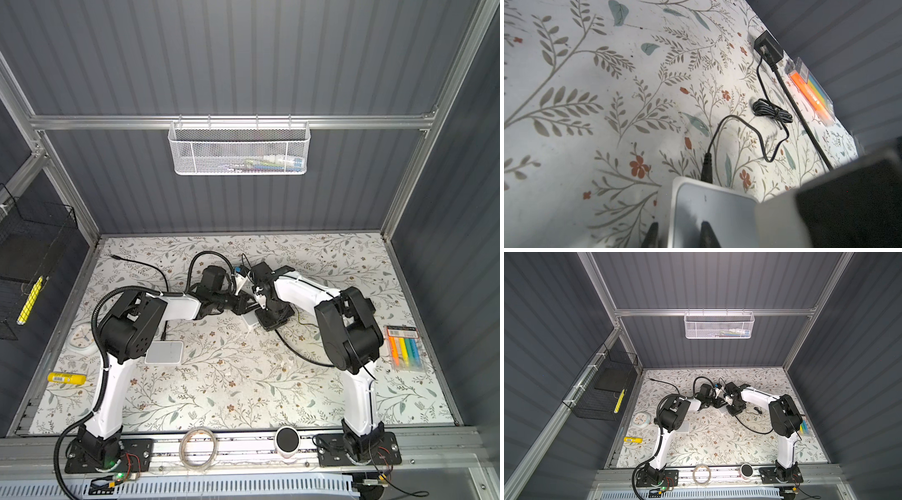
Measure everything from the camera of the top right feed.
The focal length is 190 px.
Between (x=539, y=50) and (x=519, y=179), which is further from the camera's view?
(x=539, y=50)

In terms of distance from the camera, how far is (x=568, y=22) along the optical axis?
0.122m

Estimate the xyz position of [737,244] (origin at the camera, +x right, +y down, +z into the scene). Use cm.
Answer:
(1.9, 6.6, 11.2)

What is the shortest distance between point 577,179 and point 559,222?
1.9 centimetres

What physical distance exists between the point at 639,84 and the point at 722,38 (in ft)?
0.599

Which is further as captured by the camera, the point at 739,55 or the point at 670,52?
the point at 739,55

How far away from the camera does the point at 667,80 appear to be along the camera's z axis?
0.167m

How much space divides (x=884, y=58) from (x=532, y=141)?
0.640m

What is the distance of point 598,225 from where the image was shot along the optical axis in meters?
0.088

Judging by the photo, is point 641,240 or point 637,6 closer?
point 641,240

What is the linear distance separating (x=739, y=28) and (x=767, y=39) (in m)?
0.053

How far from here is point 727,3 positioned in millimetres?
364

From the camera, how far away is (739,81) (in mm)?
261

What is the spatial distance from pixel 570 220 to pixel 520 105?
60 mm

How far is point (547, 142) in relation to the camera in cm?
8.7

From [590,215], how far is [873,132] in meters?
0.705

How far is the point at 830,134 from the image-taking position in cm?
43.4

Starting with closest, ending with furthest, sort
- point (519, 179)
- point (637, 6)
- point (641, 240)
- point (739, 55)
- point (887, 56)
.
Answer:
point (519, 179) → point (641, 240) → point (637, 6) → point (739, 55) → point (887, 56)

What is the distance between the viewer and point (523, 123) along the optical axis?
0.272 ft

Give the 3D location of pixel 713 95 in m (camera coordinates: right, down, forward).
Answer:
(0.009, -0.029, 0.206)

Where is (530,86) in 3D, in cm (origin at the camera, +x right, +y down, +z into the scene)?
(-9.4, -2.0, 9.1)

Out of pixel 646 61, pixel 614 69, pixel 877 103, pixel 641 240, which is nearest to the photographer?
pixel 641 240

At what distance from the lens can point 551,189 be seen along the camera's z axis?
80mm
